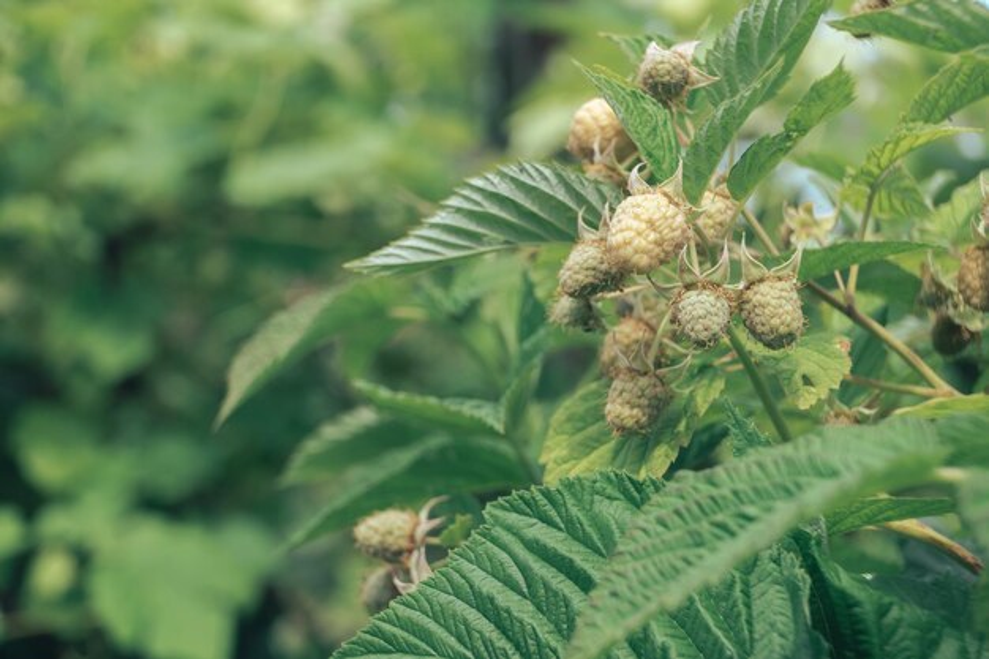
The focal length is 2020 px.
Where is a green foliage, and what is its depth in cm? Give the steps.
Location: (496, 218)
Endpoints: (351, 266), (610, 187)
Size in pixels = √((610 − 351)² + (266 − 187)²) = 271 px
Physical size ≈ 5.6 cm
Distance from the camera = focal length × physical size ÷ size in pixels = 2020 × 5.6 ÷ 271 = 41.7 cm
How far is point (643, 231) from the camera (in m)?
0.371
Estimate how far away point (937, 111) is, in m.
0.412
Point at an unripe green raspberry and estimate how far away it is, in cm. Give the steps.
Location: (646, 233)
Endpoints: (612, 263), (680, 204)
Size in pixels = √((680 − 612)² + (263 − 204)²) = 90 px
Physical size ≈ 1.7 cm
Distance from the camera = focal length × physical size ÷ size in pixels = 2020 × 1.7 ÷ 90 = 38.2 cm
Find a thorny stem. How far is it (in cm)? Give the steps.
Location: (860, 316)
Endpoints: (743, 214), (956, 394)
Size in pixels = √((956 − 743)² + (394 − 214)²) = 279 px
Physical size ≈ 5.7 cm
Distance from the camera = focal length × physical size ÷ size in pixels = 2020 × 5.7 ÷ 279 = 41.3 cm
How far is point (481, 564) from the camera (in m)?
0.385
